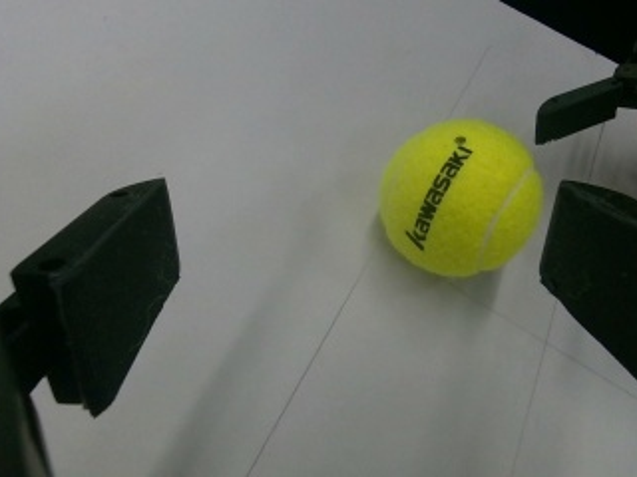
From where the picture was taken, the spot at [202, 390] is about 16.2 cm away.
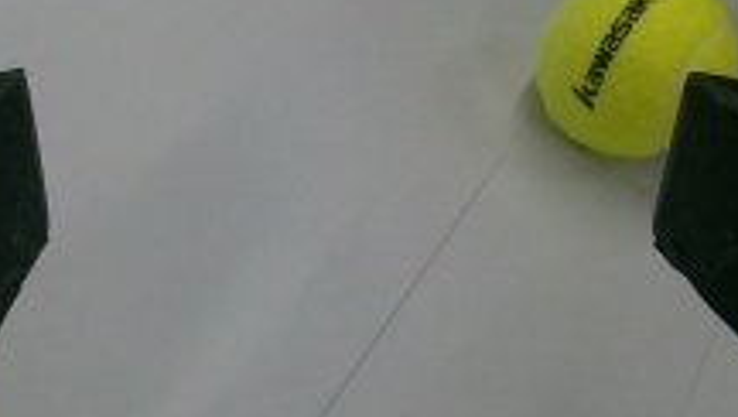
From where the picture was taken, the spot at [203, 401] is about 20.6 cm away.
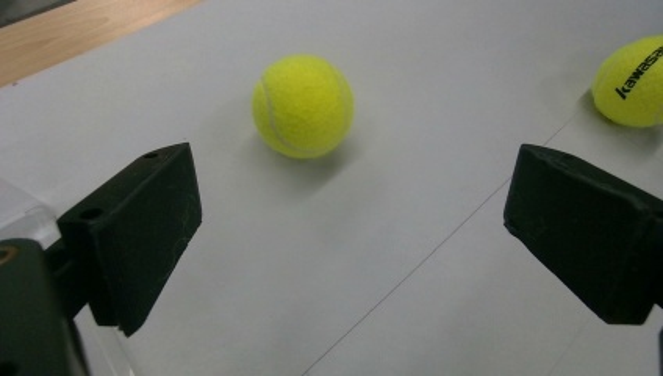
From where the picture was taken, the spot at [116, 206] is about 6.4 cm away.
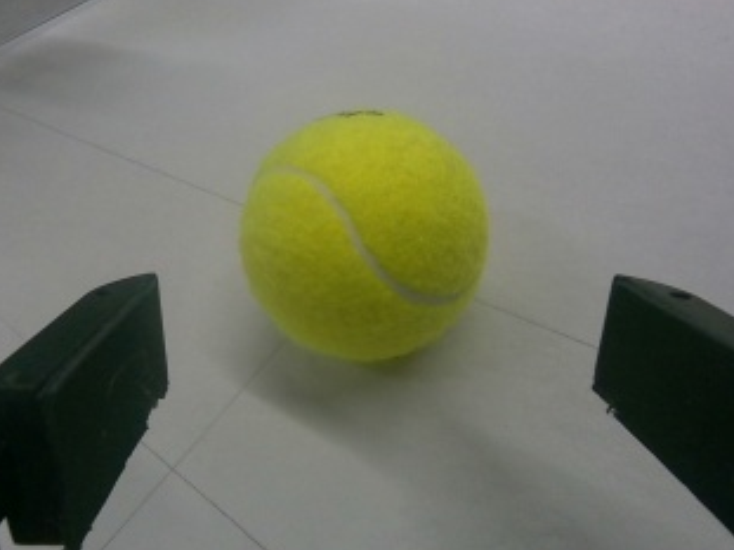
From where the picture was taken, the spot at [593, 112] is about 22.1 cm away.
